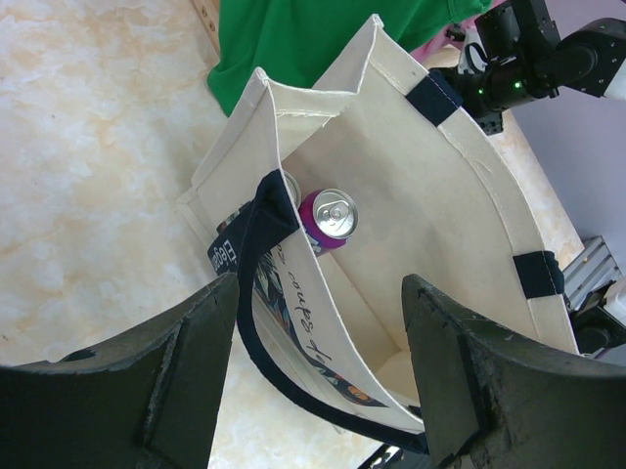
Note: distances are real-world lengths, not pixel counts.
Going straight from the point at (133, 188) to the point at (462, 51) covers 46 cm.
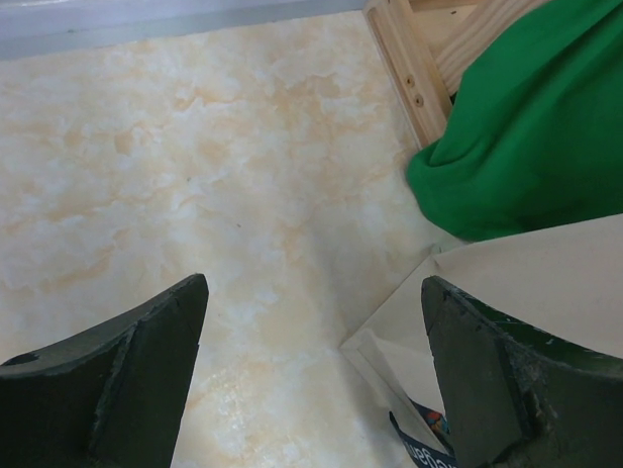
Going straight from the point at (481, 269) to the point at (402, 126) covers 18 cm.
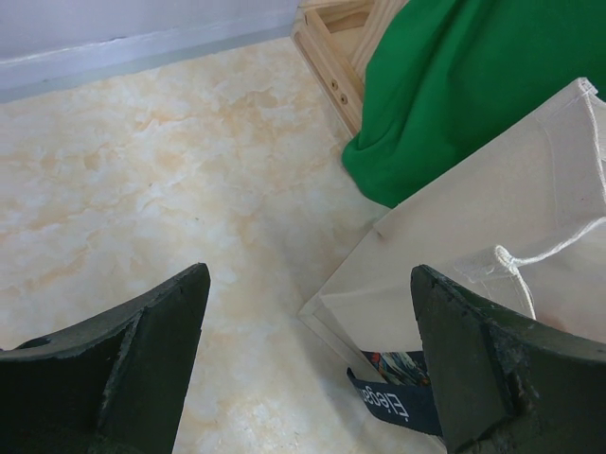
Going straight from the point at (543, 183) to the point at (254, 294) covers 26 cm.
